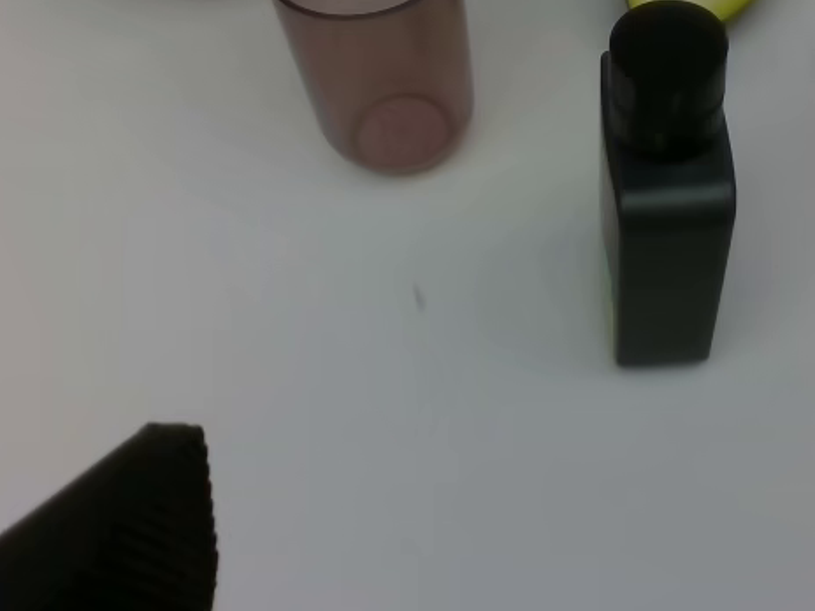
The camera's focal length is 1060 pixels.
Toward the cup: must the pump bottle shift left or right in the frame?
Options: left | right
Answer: left
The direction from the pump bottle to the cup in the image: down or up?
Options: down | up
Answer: up
